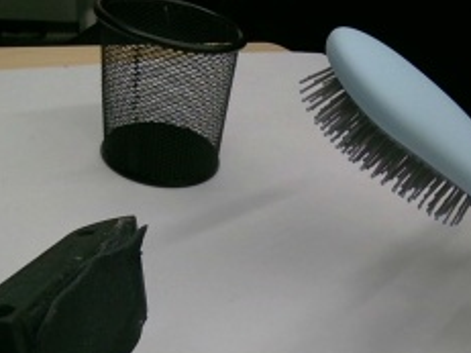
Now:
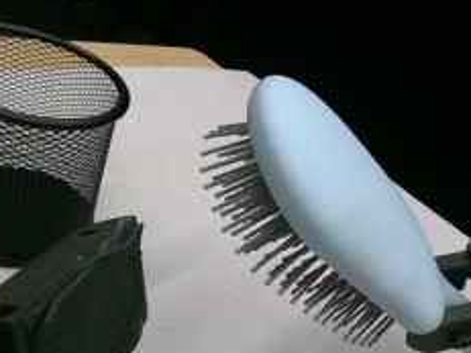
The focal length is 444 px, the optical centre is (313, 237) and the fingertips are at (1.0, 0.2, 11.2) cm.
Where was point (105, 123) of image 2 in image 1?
[229, 51]
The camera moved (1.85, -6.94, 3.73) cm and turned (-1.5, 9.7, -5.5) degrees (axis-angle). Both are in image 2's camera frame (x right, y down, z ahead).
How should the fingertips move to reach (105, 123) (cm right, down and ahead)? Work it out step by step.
Same point in image 1: (229, 51)
Lens distortion: small
With the camera's turn undone = (229, 51) rotated by (1.5, -9.7, 5.5) degrees = (167, 17)
Disparity in y = 17 - 123 = -106 px
Pixels from centre = 17 - 237 = -220 px
Depth = (focal length * move down - pixels from centre * move ahead) / disparity = (444 * (-6.94) - (-220) * 3.73) / (-106) = (-3081.36 - (-820.6)) / (-106) = -2260.76 / (-106) = 21.3 cm
Right of the camera = (x - centre x) * depth / focal length = (105 - 313) * 21.3 / 444 = -10.0 cm
Down from the camera = (y - centre y) * depth / focal length = (123 - 237) * 21.3 / 444 = -5.5 cm
Offset = (right, down, depth) - fingertips = (-10.0, -5.5, 21.3) - (1.0, 0.2, 11.2) = (-11.0, -5.7, 10.1) cm
Would the fingertips close on that exact spot? no
